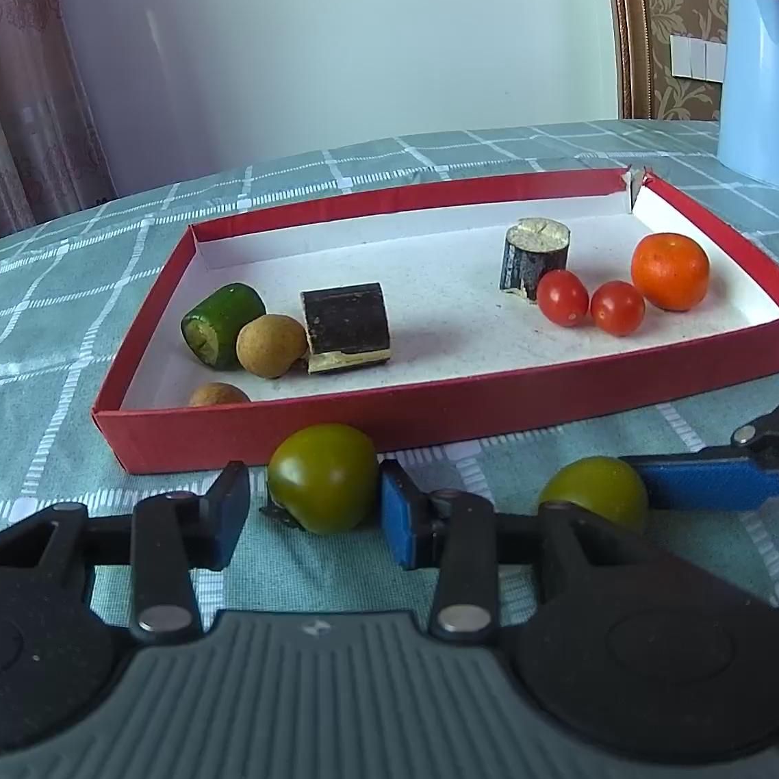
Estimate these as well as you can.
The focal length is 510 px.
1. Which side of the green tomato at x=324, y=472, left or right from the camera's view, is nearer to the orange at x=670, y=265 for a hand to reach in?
right
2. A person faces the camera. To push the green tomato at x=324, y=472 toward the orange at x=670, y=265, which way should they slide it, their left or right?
left
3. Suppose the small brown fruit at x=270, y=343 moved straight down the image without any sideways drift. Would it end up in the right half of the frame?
no
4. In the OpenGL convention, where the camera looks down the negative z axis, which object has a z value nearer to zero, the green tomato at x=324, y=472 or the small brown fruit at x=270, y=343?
the green tomato
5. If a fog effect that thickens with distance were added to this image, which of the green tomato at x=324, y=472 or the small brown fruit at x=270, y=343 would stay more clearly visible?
the green tomato
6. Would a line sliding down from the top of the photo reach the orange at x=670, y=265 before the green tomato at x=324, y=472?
yes
